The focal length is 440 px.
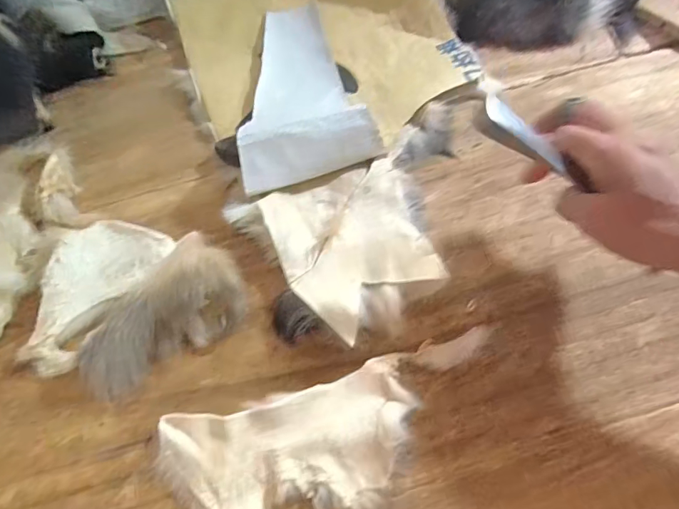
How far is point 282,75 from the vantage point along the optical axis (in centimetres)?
44.2

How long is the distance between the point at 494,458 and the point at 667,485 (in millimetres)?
103

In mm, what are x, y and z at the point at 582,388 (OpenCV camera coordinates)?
(167, 92, 301)

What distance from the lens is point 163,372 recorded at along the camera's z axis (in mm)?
323

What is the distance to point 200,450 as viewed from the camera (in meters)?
0.289

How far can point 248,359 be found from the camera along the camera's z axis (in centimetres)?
32.6

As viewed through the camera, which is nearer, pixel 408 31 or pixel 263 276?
pixel 263 276

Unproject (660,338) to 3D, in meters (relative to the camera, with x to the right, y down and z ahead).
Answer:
(0.228, 0.060, 0.311)

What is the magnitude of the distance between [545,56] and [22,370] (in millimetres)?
554

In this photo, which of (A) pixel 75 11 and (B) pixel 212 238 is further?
(A) pixel 75 11

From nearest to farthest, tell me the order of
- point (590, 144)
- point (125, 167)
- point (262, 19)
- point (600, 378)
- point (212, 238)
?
point (590, 144) < point (600, 378) < point (212, 238) < point (125, 167) < point (262, 19)

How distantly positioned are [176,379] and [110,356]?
5.0 cm

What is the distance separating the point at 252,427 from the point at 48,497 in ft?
0.458

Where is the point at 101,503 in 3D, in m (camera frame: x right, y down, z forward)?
(-0.156, 0.163, 0.286)

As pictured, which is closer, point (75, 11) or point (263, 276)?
point (263, 276)

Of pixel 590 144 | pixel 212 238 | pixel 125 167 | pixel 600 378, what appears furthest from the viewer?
pixel 125 167

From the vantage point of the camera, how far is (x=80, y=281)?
0.347m

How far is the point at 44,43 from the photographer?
0.484 metres

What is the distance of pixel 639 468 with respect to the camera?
0.277m

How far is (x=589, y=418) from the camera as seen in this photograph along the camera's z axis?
0.960 ft

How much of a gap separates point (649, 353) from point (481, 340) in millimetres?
121

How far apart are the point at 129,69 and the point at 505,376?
50.2 cm

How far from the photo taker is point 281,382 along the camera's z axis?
31.6cm
